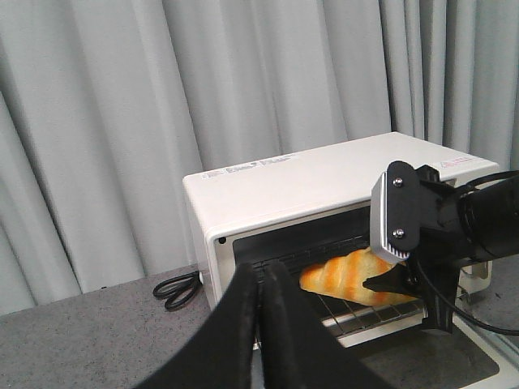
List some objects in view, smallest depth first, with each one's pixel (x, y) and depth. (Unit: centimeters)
white toaster oven: [303, 208]; 41.5 cm
orange bread: [343, 277]; 45.3 cm
gray curtain: [105, 107]; 63.8 cm
black power cord: [177, 291]; 63.9 cm

